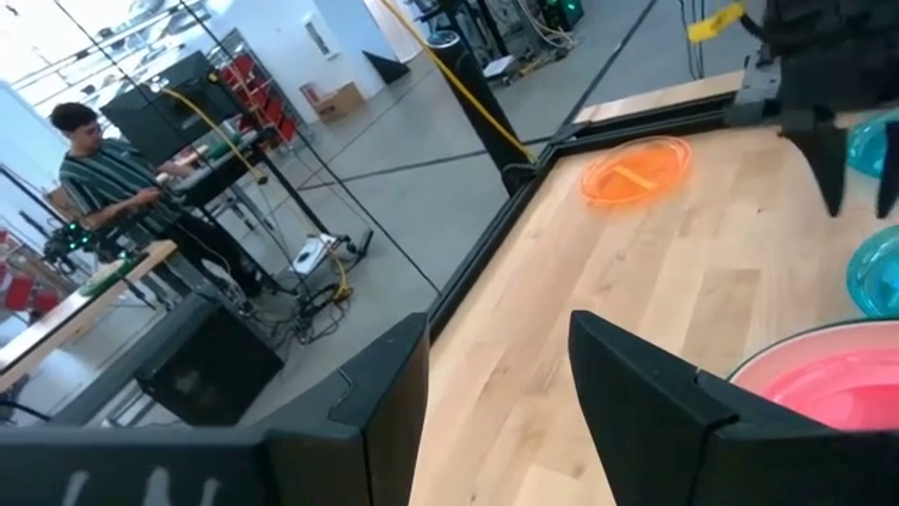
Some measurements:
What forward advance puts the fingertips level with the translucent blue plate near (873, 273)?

Approximately 254 mm

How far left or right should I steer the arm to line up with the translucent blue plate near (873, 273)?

Right by 339 mm

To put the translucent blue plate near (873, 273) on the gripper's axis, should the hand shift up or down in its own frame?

Down

